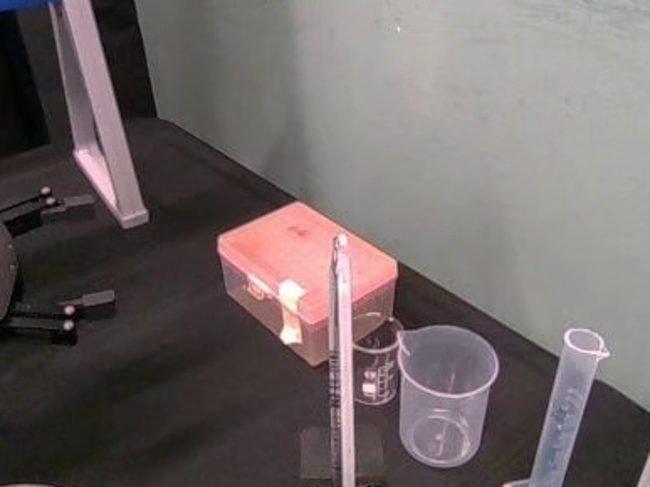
> At what distance from the camera does point 61,244 appear? Tell me briefly.
Around 0.608 metres.
> At what distance from the camera does point 548,36 appear? Tell me briefly.
That's 0.671 metres.
> What's the depth of point 41,365 in this frame? Tell me briefly.
About 0.479 metres.
